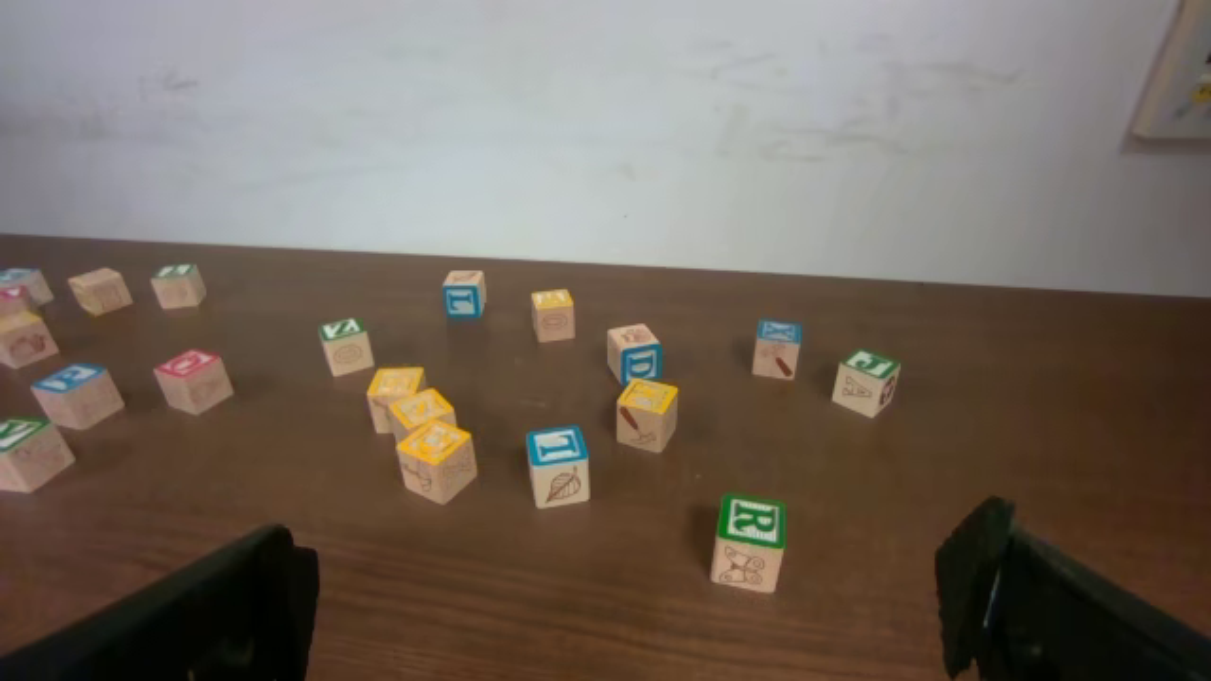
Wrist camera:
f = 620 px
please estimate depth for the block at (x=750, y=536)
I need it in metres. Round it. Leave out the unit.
0.28
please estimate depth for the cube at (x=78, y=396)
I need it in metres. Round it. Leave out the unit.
0.40
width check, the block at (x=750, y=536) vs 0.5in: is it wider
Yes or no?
yes
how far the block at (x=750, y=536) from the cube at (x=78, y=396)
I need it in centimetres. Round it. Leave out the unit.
44
